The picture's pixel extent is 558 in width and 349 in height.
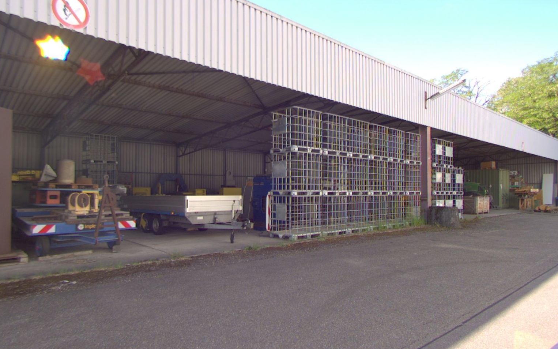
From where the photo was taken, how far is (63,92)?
1326cm

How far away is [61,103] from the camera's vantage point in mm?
14304

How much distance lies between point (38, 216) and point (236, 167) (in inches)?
767

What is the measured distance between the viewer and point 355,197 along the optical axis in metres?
12.5

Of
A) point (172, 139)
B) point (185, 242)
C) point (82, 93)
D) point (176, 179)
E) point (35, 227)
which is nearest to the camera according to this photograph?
point (35, 227)

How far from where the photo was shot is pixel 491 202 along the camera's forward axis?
25.4 metres

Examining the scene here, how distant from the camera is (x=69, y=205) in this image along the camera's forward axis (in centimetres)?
722

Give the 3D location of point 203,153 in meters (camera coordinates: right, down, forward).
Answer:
(-5.10, -1.36, 24.25)

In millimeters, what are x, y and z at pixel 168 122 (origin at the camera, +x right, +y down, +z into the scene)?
(-5657, -2585, 18291)

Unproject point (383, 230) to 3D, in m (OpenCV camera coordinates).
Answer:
(3.42, 1.78, 12.24)

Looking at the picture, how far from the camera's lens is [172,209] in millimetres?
9415

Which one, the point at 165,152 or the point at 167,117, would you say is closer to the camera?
the point at 167,117

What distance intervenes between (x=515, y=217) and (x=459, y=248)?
1211 cm

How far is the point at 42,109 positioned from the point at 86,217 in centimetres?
1020

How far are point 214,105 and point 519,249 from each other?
1216cm

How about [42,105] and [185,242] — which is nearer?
[185,242]

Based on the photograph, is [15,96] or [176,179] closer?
[15,96]

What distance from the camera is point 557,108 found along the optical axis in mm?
39993

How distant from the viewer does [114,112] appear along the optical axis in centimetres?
1609

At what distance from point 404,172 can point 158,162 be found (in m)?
14.2

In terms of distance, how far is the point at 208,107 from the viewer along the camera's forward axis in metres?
16.4

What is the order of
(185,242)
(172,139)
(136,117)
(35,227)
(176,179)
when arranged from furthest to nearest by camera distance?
1. (172,139)
2. (176,179)
3. (136,117)
4. (185,242)
5. (35,227)

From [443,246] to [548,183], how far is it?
105 ft
